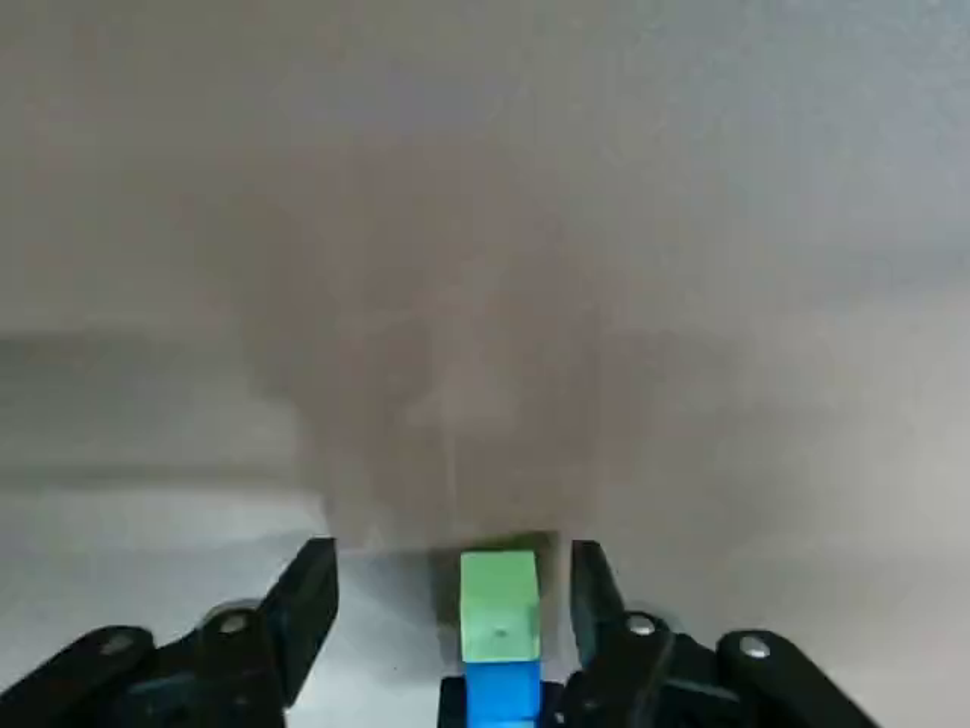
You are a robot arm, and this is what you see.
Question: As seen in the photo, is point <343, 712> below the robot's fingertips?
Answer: yes

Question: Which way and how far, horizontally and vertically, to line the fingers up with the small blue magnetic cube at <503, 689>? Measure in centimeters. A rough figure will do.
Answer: 1 centimetre right, then 2 centimetres down

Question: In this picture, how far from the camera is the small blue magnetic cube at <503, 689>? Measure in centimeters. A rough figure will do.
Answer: roughly 14 centimetres

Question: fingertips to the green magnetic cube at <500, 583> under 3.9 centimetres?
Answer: yes

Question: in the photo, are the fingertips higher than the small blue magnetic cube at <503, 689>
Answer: yes

